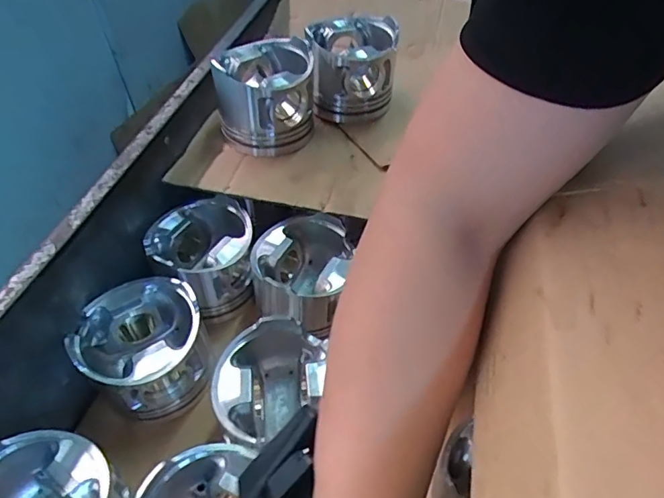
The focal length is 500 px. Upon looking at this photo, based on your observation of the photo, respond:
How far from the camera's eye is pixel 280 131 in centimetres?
57.5

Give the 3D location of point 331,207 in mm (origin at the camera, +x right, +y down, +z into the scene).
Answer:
(-1, -44, 532)

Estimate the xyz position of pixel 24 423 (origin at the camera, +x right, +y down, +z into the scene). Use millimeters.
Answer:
(-265, 150, 428)

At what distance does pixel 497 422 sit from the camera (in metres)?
0.229

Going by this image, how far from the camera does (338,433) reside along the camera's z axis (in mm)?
252

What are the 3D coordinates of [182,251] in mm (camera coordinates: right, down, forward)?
(-169, 3, 562)

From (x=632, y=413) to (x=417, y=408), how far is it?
9.9 centimetres

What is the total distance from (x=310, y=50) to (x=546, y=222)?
409 mm

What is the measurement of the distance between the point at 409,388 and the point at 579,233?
11.3 centimetres

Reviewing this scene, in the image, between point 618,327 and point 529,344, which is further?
point 529,344

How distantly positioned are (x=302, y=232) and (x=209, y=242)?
4.28 inches

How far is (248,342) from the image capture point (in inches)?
17.65

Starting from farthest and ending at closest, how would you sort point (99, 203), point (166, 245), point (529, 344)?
point (166, 245), point (99, 203), point (529, 344)

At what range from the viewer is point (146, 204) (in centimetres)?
53.5

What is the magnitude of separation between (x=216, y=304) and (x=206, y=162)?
7.05 inches

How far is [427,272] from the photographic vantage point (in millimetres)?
246

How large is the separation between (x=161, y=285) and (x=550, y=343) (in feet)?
1.251

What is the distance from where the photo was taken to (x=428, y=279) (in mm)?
246

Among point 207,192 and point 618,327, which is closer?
point 618,327

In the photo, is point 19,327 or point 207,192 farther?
point 207,192

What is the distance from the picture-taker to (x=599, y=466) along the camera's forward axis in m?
0.172

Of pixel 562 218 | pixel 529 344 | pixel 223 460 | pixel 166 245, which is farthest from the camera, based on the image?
pixel 166 245

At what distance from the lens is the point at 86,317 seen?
0.464 metres
